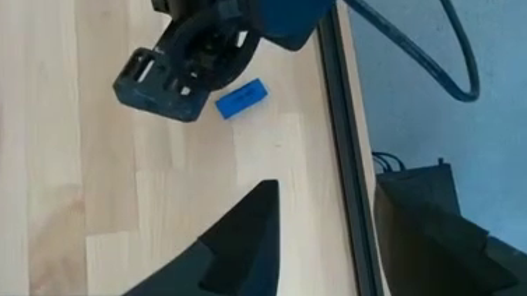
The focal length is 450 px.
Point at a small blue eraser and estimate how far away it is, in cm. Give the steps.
Pixel: (250, 92)
Opposite edges: (219, 111), (263, 86)
Size in pixels = sqrt((263 - 219)**2 + (111 - 86)**2) = 51 px
Actual size ~ 5.0 cm
Depth = focal length * actual size / size in pixels = 450 * 5.0 / 51 = 44.1 cm
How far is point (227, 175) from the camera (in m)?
0.433
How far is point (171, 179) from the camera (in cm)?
42.3
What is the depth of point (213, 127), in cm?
44.0
